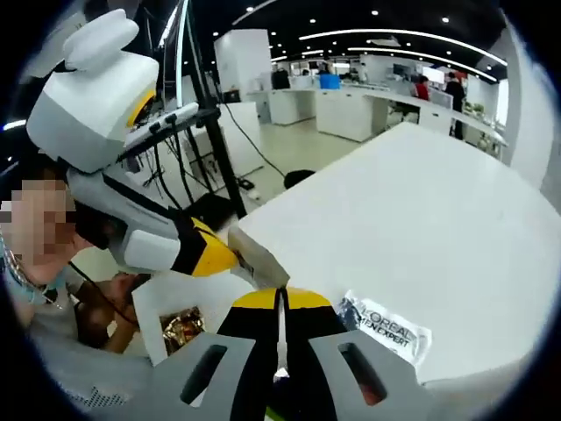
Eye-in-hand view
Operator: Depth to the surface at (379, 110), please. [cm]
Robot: Approximately 232.4 cm.
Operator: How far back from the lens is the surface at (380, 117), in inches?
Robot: About 96.0 in from the camera.
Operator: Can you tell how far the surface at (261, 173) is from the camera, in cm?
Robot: Somewhere near 197.2 cm.
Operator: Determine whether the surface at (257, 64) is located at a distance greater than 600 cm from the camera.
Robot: no
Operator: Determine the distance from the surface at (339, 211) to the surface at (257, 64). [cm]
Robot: Straight line: 405.9 cm.
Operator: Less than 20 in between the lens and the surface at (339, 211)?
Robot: yes
